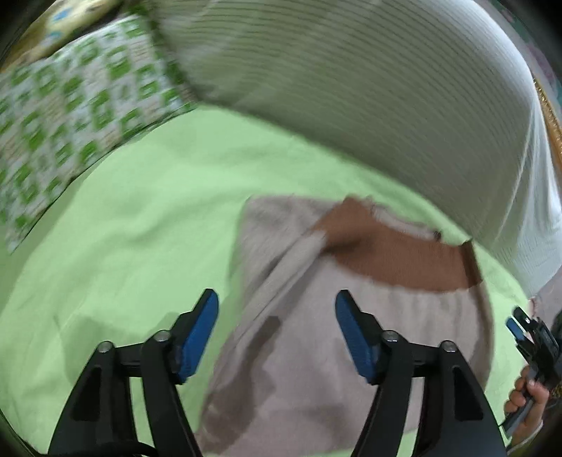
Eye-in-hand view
Q1. Determine the distance from the green bedsheet at (140, 225) to point (282, 55). Reply in plain English.
A1. The distance from the green bedsheet at (140, 225) to point (282, 55) is 28.4 centimetres.

Q2. Is a large striped white bolster in the frame?
A2. Yes.

